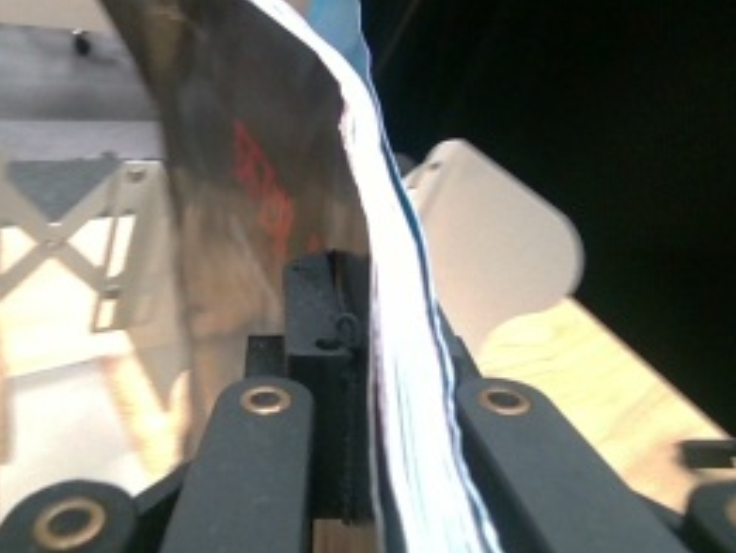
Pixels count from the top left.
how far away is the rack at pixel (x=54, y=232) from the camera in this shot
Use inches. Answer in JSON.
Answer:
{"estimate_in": 12.3}
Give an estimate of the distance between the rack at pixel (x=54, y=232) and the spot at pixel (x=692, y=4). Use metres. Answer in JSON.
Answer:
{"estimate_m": 1.340}
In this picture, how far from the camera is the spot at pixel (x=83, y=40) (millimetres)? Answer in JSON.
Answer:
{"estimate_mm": 2070}
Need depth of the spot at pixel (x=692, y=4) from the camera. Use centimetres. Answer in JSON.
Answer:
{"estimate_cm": 126.9}
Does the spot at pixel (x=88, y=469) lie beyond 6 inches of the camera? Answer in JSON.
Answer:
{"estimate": true}
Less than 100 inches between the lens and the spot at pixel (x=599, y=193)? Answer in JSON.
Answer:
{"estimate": true}
